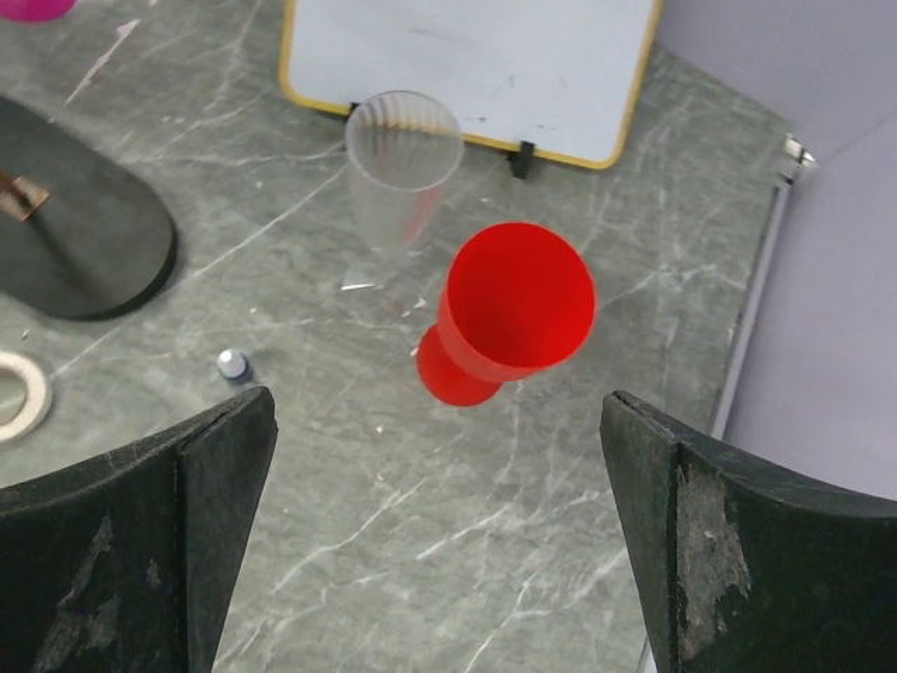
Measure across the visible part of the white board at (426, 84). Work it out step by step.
Physical size ≈ 30.3 cm
Edges: (282, 84), (639, 84)
Size in the image = 639 - 282 = 357 px
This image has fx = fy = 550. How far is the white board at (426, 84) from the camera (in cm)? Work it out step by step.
Distance = focal length · physical size / size in the image = 550 · 30.3 / 357 = 46.7 cm
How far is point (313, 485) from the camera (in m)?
0.402
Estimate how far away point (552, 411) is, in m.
0.456
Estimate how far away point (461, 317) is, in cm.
34.3
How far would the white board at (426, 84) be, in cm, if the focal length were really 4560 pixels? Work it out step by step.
Distance = focal length · physical size / size in the image = 4560 · 30.3 / 357 = 387.0 cm
